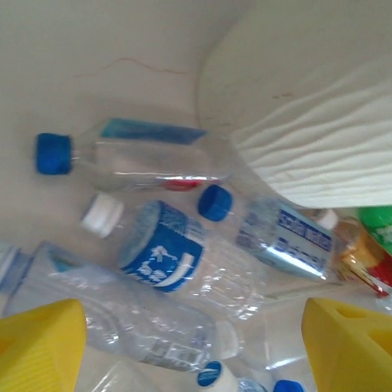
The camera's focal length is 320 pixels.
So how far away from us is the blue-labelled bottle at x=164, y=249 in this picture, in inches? 9.1 inches
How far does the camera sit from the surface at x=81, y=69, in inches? 11.0 inches
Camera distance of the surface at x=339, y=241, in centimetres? 34.2 centimetres
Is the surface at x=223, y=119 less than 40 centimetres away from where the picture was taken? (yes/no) Yes
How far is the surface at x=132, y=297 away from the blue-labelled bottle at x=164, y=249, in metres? 0.042 metres
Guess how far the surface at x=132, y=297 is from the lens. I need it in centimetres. 23.0 centimetres
